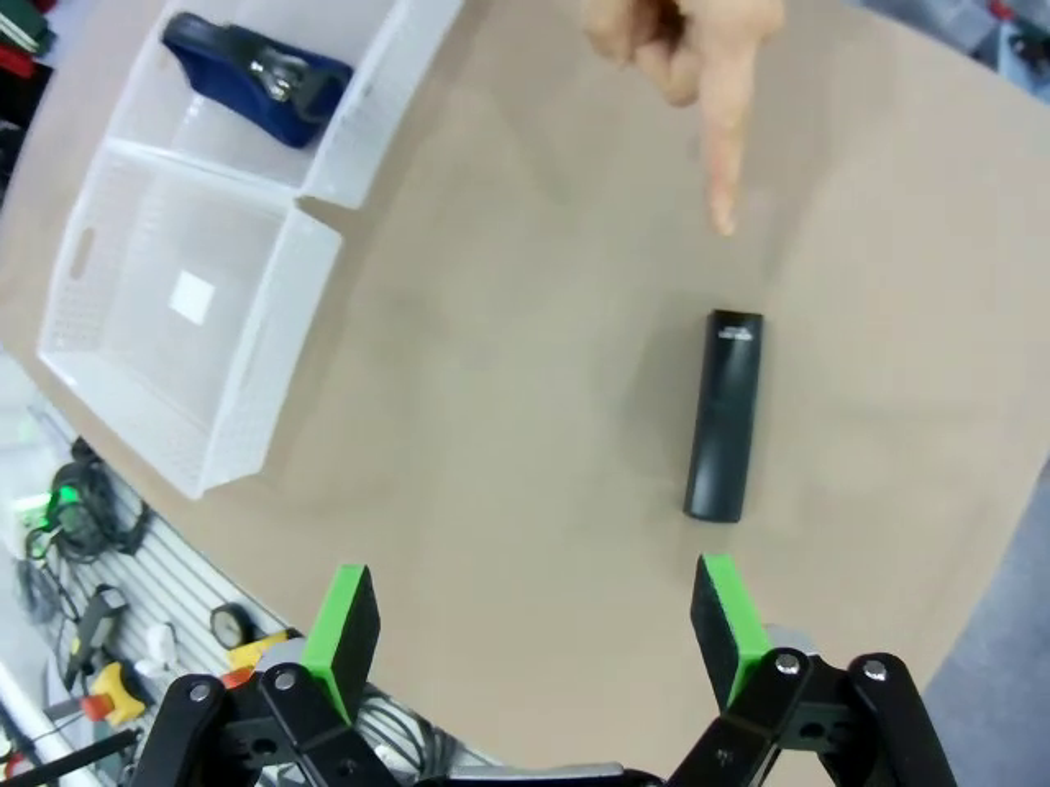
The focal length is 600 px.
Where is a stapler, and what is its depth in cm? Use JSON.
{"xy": [724, 415], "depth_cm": 29.8}
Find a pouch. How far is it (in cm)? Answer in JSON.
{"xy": [255, 74], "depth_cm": 33.0}
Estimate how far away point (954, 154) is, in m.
0.28
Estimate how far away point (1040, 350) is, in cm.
27.0
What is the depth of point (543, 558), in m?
0.37
